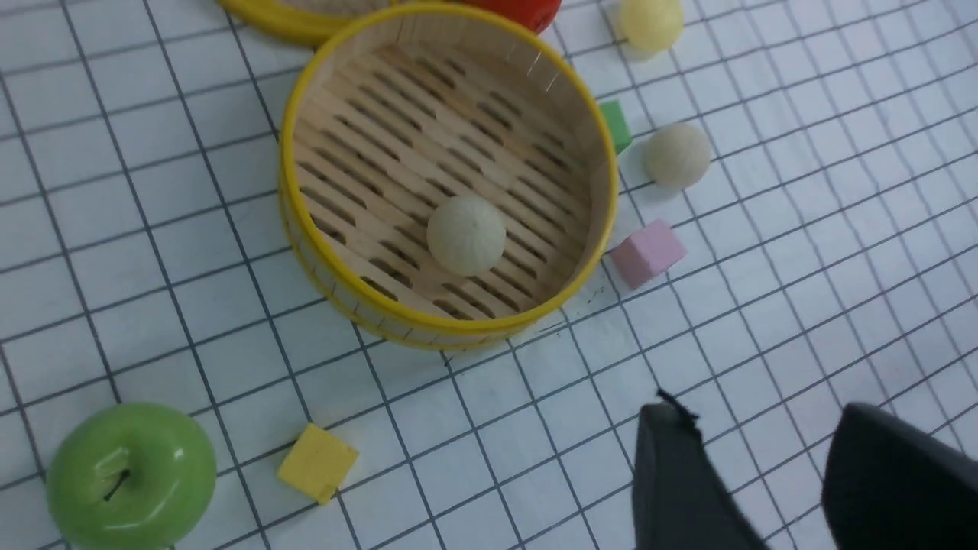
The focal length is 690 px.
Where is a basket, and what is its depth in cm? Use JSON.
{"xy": [336, 291], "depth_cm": 43.3}
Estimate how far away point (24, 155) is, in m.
0.43
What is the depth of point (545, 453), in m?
0.48
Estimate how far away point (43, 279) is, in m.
0.42
